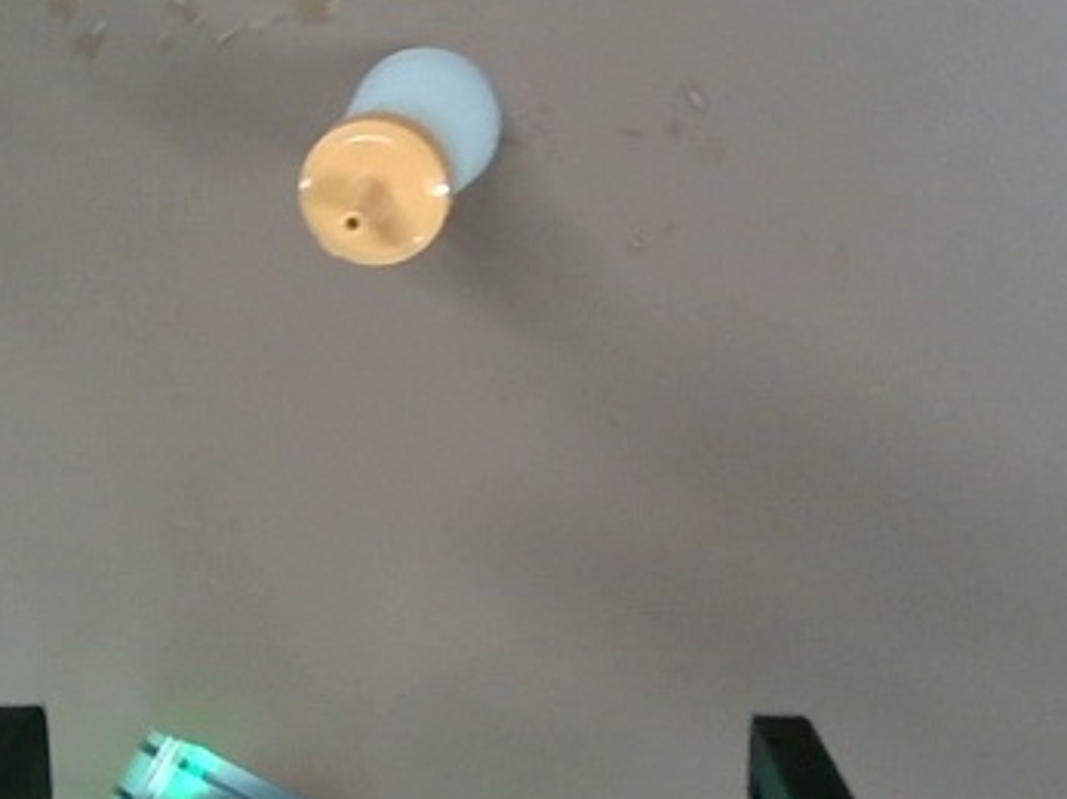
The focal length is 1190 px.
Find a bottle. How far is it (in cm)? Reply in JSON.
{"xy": [413, 139], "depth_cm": 41.3}
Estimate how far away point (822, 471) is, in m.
0.616
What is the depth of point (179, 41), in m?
0.568
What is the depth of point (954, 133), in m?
0.559
